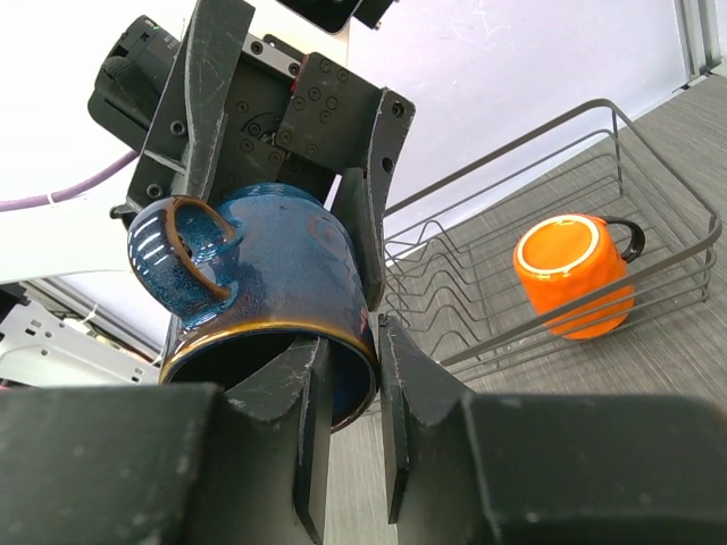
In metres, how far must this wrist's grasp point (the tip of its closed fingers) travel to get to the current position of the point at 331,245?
0.029

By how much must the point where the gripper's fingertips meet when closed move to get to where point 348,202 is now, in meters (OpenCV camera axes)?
(-0.005, -0.049, 0.049)

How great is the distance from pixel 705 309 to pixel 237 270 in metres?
0.427

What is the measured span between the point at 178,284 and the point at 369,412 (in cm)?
44.9

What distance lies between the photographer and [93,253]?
33.2cm

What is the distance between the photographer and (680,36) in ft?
1.943

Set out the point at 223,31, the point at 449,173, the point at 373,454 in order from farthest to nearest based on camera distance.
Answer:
the point at 449,173
the point at 373,454
the point at 223,31

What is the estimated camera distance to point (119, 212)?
0.306m

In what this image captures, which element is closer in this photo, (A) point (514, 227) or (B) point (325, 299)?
(B) point (325, 299)

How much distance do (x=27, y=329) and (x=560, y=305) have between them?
47.5cm

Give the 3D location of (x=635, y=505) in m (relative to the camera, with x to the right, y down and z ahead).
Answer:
(0.018, 0.016, 0.029)

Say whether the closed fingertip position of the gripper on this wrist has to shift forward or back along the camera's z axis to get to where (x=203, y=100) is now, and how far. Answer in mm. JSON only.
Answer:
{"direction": "forward", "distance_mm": 23}

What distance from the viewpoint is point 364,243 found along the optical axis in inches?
7.25

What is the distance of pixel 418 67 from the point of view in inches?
23.33

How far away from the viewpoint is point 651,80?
0.630 metres

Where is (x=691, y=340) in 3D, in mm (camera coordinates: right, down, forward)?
(281, 59, 380)

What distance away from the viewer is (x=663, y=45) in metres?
0.601

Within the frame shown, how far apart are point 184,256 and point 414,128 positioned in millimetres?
579

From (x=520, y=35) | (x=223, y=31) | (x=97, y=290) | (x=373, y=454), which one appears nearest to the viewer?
(x=223, y=31)

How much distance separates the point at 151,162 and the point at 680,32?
0.704m

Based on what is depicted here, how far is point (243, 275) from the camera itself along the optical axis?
0.427 ft

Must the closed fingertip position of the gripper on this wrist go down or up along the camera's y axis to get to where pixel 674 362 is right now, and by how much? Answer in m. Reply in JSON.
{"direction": "down", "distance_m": 0.060}

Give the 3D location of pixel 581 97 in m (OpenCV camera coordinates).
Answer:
(0.311, -0.252, 0.635)

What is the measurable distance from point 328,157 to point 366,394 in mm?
120

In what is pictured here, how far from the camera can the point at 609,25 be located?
57.8 centimetres

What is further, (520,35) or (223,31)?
(520,35)

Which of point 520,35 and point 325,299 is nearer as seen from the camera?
point 325,299
